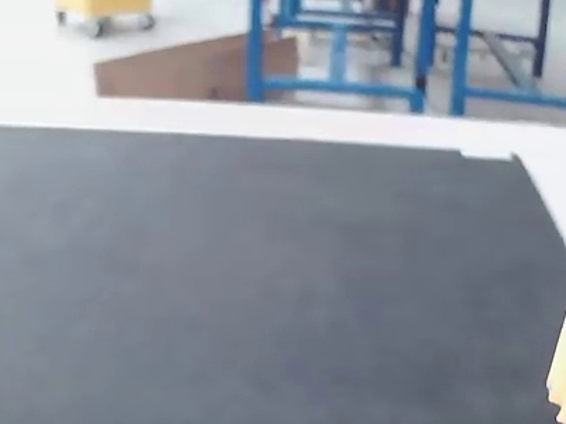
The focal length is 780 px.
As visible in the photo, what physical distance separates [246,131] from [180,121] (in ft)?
0.318

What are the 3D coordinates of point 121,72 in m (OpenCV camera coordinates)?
(-0.709, -0.617, 3.316)

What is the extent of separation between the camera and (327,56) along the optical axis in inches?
170.35

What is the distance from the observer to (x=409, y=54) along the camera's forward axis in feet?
15.521

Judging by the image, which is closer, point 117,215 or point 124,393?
point 124,393

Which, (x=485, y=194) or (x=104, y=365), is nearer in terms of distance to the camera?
(x=104, y=365)

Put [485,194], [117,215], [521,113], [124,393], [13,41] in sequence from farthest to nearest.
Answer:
[13,41], [521,113], [485,194], [117,215], [124,393]

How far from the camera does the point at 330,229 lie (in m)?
0.751

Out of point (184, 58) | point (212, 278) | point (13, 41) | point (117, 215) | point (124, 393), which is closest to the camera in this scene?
point (124, 393)

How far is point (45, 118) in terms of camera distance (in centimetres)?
105.3

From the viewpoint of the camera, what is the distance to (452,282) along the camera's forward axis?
66.3cm

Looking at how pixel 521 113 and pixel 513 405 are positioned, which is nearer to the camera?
pixel 513 405

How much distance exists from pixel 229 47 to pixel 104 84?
0.614 m

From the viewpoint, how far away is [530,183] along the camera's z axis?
35.06 inches

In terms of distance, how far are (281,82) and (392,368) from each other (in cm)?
296.9

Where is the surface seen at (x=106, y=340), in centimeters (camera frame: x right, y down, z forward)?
(-13.1, 9.6, 55.7)

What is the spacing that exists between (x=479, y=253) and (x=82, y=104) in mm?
663

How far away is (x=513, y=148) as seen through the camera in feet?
3.387

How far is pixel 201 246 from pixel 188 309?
0.113 meters

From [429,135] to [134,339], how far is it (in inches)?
24.14

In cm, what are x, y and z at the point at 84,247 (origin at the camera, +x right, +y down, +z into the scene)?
(-18.1, 3.3, 69.4)

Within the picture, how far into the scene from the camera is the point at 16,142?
0.949m

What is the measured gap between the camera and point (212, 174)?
869 mm
